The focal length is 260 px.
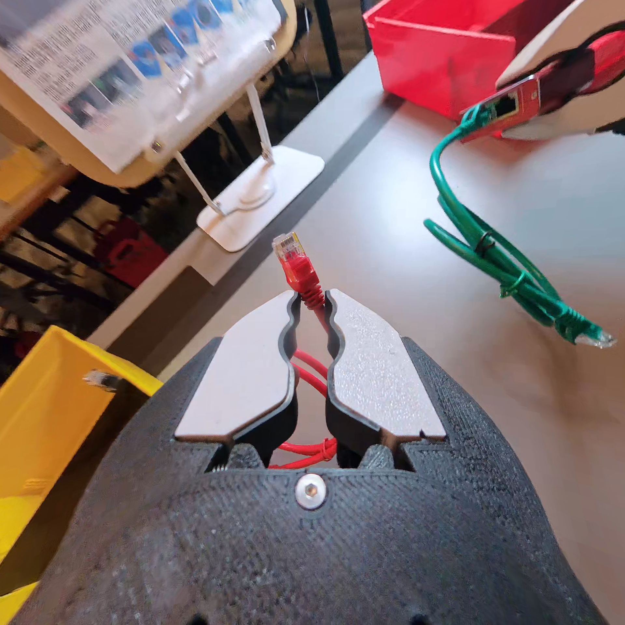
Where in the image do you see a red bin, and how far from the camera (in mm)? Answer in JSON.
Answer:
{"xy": [439, 57], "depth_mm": 330}

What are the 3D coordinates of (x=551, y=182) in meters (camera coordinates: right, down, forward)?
(0.259, -0.141, 0.284)

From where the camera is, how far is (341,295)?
12.0 cm

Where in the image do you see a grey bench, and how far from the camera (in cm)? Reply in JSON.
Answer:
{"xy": [406, 209], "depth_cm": 34.0}

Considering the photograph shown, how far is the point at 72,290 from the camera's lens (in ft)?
5.158

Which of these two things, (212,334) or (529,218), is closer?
(529,218)

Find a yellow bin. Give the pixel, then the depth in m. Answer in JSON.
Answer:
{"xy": [44, 423], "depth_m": 0.327}

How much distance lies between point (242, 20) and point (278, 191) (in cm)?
19.8

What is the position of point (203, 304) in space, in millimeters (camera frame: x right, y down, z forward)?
(-163, -12, 394)

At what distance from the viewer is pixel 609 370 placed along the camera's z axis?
0.198 meters

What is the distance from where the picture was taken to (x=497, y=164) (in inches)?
12.58

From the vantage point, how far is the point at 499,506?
52 millimetres

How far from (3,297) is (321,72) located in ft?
9.190

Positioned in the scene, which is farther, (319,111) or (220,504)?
(319,111)

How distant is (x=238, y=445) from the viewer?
6.1 centimetres

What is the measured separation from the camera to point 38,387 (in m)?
0.316

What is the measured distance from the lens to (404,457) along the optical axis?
6.0 cm

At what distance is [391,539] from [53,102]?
0.423m

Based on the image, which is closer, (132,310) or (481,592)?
(481,592)

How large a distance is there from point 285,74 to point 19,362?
2526mm
